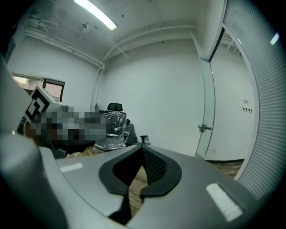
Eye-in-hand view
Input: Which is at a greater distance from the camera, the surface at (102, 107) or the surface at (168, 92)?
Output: surface at (102, 107)
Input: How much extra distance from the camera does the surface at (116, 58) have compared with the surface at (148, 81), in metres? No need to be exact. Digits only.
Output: 0.6
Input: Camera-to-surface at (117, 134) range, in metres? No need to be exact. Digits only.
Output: 1.2
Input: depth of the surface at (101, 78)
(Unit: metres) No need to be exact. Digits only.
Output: 2.3
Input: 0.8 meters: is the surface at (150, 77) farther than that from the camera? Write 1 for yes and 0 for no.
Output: 1
